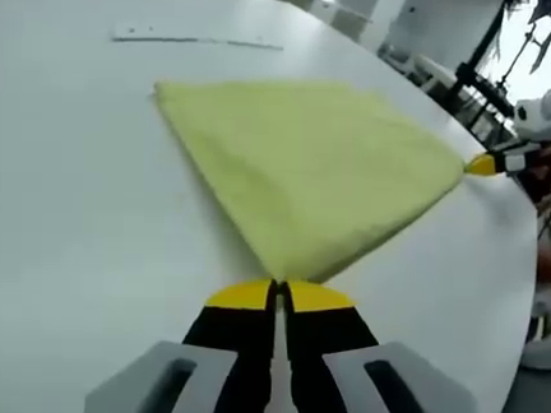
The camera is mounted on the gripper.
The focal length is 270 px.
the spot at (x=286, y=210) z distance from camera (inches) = 6.9
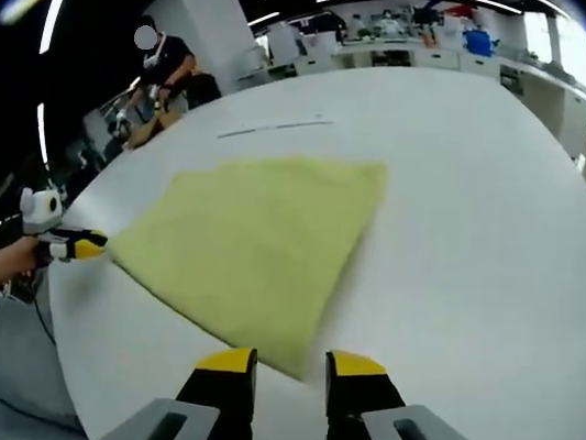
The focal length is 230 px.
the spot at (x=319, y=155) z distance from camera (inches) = 11.8
